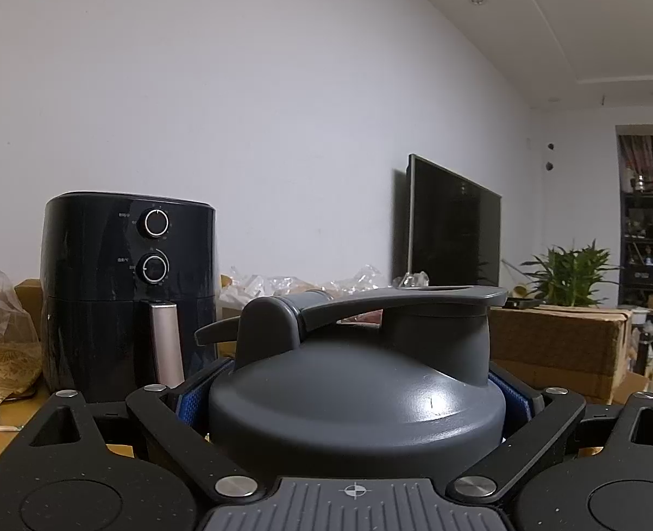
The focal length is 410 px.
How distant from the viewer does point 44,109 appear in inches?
26.81

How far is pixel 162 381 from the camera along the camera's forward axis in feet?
1.384

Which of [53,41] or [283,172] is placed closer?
[53,41]

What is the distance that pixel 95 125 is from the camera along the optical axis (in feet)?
2.556

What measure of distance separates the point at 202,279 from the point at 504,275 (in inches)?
91.40

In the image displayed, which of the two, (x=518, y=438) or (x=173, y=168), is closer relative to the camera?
(x=518, y=438)

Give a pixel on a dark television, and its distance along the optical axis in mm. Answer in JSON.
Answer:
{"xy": [453, 228], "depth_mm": 1768}

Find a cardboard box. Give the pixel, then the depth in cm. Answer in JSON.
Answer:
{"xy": [554, 348], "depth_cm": 38.5}

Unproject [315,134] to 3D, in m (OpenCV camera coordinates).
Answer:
(-0.040, -0.425, 1.269)

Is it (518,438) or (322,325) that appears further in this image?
(322,325)

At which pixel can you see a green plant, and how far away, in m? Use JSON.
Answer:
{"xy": [570, 272], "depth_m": 1.681}

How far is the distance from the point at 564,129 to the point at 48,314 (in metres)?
3.540

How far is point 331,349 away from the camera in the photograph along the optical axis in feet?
0.342

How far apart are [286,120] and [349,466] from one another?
1.210 metres

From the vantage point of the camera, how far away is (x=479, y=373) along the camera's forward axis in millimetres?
99

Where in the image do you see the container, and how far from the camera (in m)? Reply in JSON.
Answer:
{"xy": [358, 397], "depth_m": 0.089}

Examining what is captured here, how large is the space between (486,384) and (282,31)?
1.312 meters

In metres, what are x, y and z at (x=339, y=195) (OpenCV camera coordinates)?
(0.042, -0.236, 1.365)

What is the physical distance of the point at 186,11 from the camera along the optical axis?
89.8 centimetres

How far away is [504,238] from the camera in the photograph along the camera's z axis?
2.444 meters

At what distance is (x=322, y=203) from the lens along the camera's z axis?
131.0cm
